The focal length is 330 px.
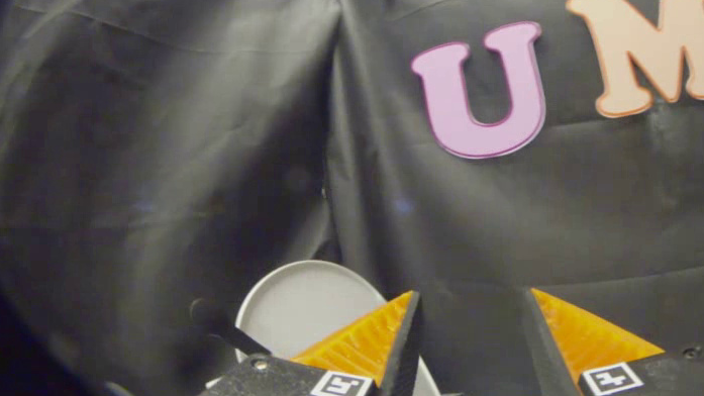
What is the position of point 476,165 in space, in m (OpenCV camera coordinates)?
(0.256, -0.077, 0.636)

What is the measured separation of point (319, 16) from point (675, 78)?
3.202 ft

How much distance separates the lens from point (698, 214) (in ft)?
1.094

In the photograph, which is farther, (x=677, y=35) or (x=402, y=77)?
(x=402, y=77)

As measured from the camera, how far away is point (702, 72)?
0.295 m

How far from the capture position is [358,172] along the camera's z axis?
30.27 inches

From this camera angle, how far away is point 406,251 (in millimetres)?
721

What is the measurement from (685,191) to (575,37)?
1.453 ft

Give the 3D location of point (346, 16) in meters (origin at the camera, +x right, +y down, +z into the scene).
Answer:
(-0.065, -0.638, 0.891)

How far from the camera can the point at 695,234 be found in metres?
0.337

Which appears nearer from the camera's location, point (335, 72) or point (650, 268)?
point (650, 268)

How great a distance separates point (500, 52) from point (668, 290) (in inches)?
27.38

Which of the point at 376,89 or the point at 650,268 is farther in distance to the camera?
the point at 376,89

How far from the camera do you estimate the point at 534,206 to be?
1.813 ft

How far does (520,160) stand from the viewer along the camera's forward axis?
57.3 centimetres

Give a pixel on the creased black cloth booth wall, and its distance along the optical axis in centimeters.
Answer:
[629,219], 42.9 centimeters

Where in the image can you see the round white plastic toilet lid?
[306,303]

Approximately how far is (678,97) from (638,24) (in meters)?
0.212

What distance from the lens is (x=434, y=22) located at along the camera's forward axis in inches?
28.03
